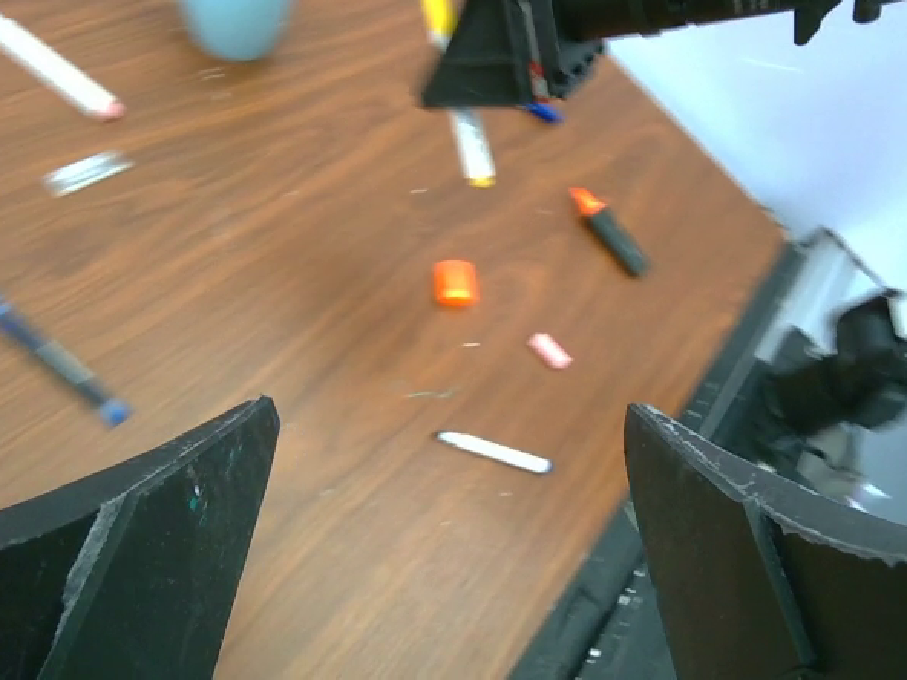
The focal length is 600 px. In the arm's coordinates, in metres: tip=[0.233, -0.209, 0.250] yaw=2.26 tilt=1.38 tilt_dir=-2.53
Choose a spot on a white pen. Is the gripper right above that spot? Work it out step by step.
White pen: pixel (472, 443)
Where the gripper would land: (307, 552)
Offset right in the image ≈ 0.100 m
Offset up in the image ≈ 0.076 m
Image right, in the arm's axes = (cos(yaw), sin(yaw)) = (cos(2.26), sin(2.26)) = (-0.636, 0.772)
Image up, in the arm's axes = (-sin(yaw), cos(yaw)) = (-0.772, -0.636)
Move = offset right × image right + offset up × image up = 0.100 × (-0.636, 0.772) + 0.076 × (-0.772, -0.636) = (-0.122, 0.029) m
Target = tip + move = (0.233, -0.209) + (-0.122, 0.029) = (0.111, -0.180) m
Distance to move = √((-0.122)² + 0.029²) = 0.125 m
Lined up (within 0.02 m)? 0.125 ≥ 0.02, so no
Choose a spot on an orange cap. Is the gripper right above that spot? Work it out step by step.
Orange cap: pixel (455, 277)
Where the gripper would land: (307, 552)
Offset right in the image ≈ 0.080 m
Offset up in the image ≈ 0.198 m
Image right, in the arm's axes = (cos(yaw), sin(yaw)) = (cos(2.26), sin(2.26)) = (-0.636, 0.772)
Image up, in the arm's axes = (-sin(yaw), cos(yaw)) = (-0.772, -0.636)
Move = offset right × image right + offset up × image up = 0.080 × (-0.636, 0.772) + 0.198 × (-0.772, -0.636) = (-0.204, -0.064) m
Target = tip + move = (0.233, -0.209) + (-0.204, -0.064) = (0.029, -0.273) m
Distance to move = √((-0.204)² + (-0.064)²) = 0.214 m
Lined up (within 0.02 m)? 0.214 ≥ 0.02, so no
